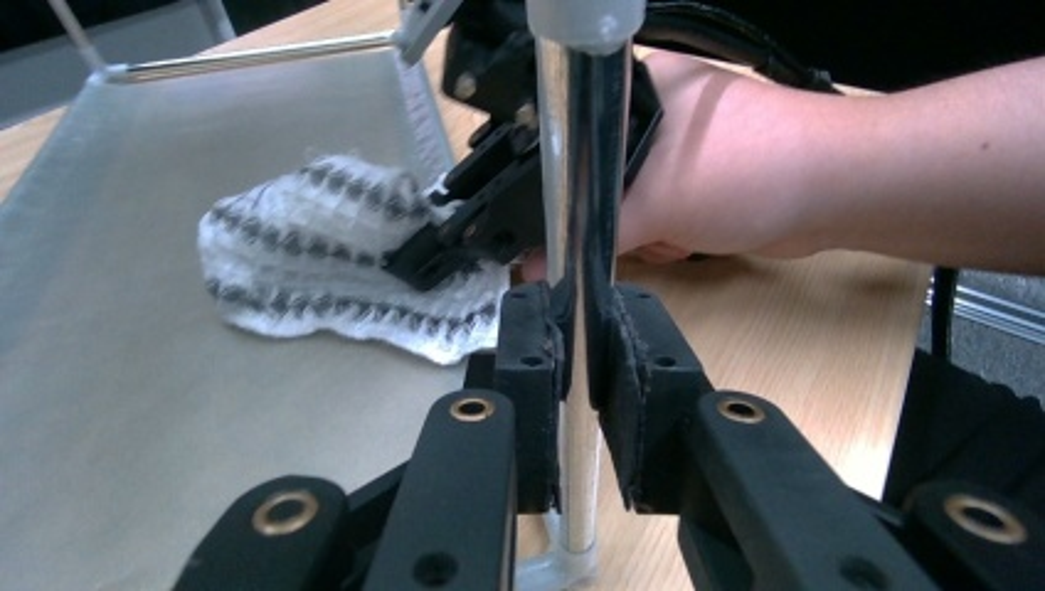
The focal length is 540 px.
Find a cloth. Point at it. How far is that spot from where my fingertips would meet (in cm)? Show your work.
Where the fingertips would meet: at (572, 326), depth: about 11.2 cm
Cloth: at (333, 257), depth: about 23.8 cm
Ahead = object depth - fingertip depth = 23.8 - 11.2 = 12.6 cm
Right of the fingertips: about -9.4 cm
Down from the fingertips: about -2.3 cm
Straight-line distance = sqrt(ahead^2 + right^2 + down^2) = sqrt(12.6^2 + (-9.4)^2 + (-2.3)^2) = 15.9 cm
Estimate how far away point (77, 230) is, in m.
0.310
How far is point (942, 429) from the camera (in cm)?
23.9
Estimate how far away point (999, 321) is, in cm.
105.9
